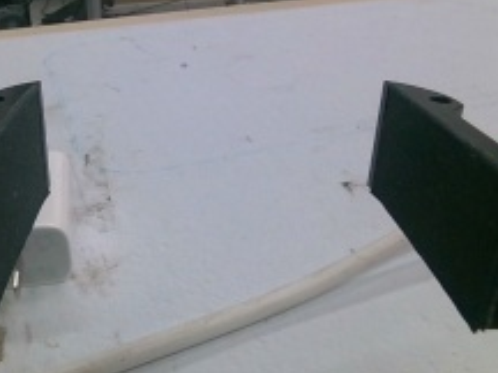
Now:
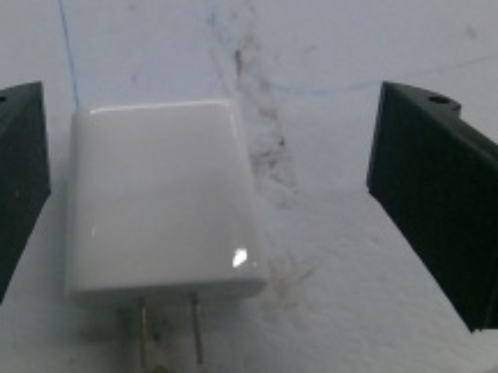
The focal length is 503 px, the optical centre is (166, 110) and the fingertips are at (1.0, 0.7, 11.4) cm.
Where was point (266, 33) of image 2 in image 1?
[108, 144]
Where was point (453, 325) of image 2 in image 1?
[213, 287]
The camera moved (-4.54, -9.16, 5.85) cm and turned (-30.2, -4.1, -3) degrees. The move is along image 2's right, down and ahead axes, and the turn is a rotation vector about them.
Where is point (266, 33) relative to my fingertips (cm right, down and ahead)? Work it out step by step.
In image 1: (108, 144)
Lens distortion: small
With the camera's turn undone = (108, 144) rotated by (30.2, 4.1, 3) degrees = (146, -141)
Parallax in y = -141 - 33 = -174 px
Pixels from centre = -141 - 110 = -251 px
Depth = (focal length * move down - pixels from centre * move ahead) / parallax = (503 * (-9.16) - (-251) * 5.85) / (-174) = (-4607.48 - (-1468.35)) / (-174) = -3139.13 / (-174) = 18.0 cm
Right of the camera = (x - centre x) * depth / focal length = (266 - 166) * 18.0 / 503 = 3.6 cm
Down from the camera = (y - centre y) * depth / focal length = (33 - 110) * 18.0 / 503 = -2.8 cm
Offset = (right, down, depth) - fingertips = (3.6, -2.8, 18.0) - (1.0, 0.7, 11.4) = (2.6, -3.5, 6.6) cm
Between the fingers? no
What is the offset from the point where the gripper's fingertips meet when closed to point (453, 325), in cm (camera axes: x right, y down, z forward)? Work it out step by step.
In image 1: (213, 287)
Lens distortion: small
With the camera's turn undone = (213, 287) rotated by (30.2, 4.1, 3) degrees = (246, 17)
Parallax in y = 17 - 325 = -308 px
Pixels from centre = 17 - 110 = -93 px
Depth = (focal length * move down - pixels from centre * move ahead) / parallax = (503 * (-9.16) - (-93) * 5.85) / (-308) = (-4607.48 - (-544.05)) / (-308) = -4063.43 / (-308) = 13.2 cm
Right of the camera = (x - centre x) * depth / focal length = (453 - 166) * 13.2 / 503 = 7.5 cm
Down from the camera = (y - centre y) * depth / focal length = (325 - 110) * 13.2 / 503 = 5.6 cm
Offset = (right, down, depth) - fingertips = (7.5, 5.6, 13.2) - (1.0, 0.7, 11.4) = (6.5, 4.9, 1.8) cm
Between the fingers? no
